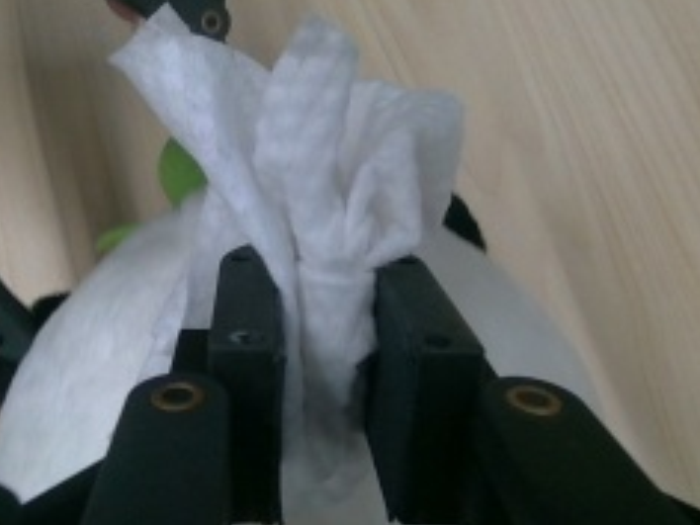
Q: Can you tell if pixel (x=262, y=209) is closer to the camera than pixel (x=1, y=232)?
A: yes
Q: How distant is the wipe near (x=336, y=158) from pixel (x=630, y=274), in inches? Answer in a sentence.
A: My estimate is 6.6 inches.
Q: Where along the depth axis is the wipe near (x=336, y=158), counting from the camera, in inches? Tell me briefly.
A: 3.7 inches from the camera.
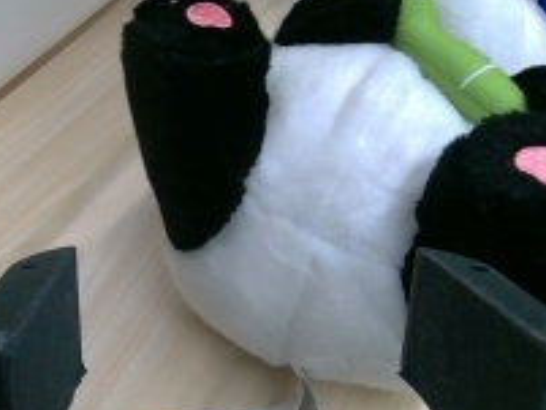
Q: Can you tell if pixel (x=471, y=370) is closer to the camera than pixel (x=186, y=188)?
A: yes
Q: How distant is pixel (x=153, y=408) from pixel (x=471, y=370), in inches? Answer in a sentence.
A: My estimate is 6.1 inches.
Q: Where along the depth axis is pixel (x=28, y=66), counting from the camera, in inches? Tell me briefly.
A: 12.9 inches from the camera.
